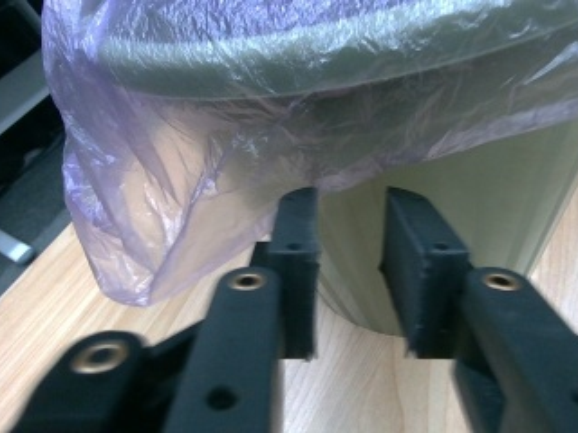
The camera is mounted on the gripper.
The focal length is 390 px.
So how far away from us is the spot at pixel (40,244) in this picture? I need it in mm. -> 1522 millimetres.
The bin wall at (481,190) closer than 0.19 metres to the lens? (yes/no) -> Yes.
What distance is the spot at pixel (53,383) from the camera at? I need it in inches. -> 2.3 inches.
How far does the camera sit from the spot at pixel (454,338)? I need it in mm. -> 80 millimetres.
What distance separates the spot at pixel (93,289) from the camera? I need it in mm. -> 340 millimetres.
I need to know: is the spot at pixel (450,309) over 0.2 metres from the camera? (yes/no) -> No.
